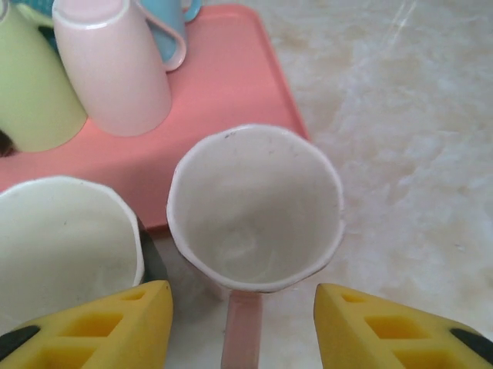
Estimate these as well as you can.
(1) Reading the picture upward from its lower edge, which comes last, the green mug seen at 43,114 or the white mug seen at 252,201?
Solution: the green mug
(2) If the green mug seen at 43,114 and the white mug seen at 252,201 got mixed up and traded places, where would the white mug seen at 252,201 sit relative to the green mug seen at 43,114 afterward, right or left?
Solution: left
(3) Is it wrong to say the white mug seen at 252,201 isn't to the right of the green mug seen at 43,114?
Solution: yes
